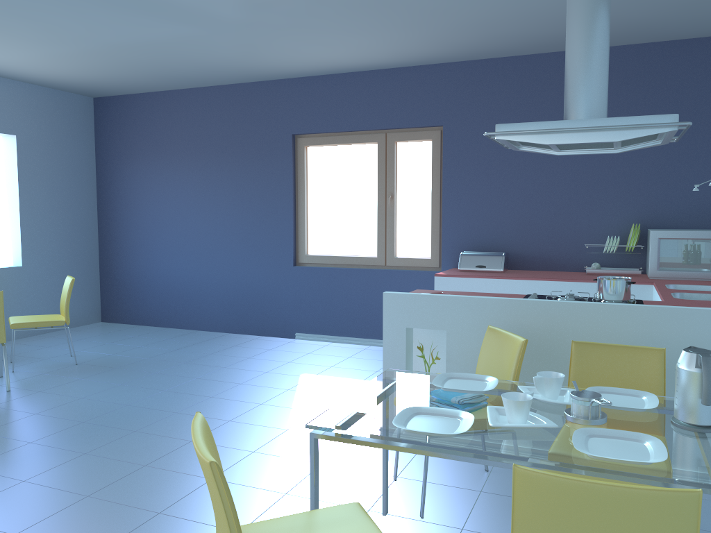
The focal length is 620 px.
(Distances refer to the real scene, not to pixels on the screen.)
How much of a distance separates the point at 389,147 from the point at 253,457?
328cm

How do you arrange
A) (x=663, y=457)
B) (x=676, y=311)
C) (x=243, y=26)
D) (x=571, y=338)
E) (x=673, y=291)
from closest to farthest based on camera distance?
(x=663, y=457)
(x=676, y=311)
(x=571, y=338)
(x=673, y=291)
(x=243, y=26)

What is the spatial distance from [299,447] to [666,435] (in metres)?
1.94

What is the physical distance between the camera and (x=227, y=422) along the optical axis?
361cm

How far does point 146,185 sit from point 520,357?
5.16 meters

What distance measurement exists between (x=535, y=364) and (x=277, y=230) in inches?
139

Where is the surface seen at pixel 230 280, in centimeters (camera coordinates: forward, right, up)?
(626, -127, -14)

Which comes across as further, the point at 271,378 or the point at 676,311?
the point at 271,378

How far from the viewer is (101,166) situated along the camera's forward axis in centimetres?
682

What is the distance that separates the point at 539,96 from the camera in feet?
16.3

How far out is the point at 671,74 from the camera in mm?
4588

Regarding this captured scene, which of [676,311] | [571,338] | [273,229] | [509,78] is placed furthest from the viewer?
[273,229]

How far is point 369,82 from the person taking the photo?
552 cm

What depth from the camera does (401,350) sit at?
3.24 metres

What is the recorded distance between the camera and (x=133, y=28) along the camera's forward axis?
426cm

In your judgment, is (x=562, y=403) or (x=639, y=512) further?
(x=562, y=403)

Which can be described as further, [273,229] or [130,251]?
[130,251]

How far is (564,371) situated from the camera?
2.93 m

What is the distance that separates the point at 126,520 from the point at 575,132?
2.55m

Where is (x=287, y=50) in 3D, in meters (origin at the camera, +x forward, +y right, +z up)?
(4.84, -0.54, 1.70)

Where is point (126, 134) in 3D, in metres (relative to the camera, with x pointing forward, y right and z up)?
(6.64, -2.48, 1.42)

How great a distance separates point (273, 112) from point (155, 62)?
1166 millimetres

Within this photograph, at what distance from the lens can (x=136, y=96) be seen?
21.5 feet
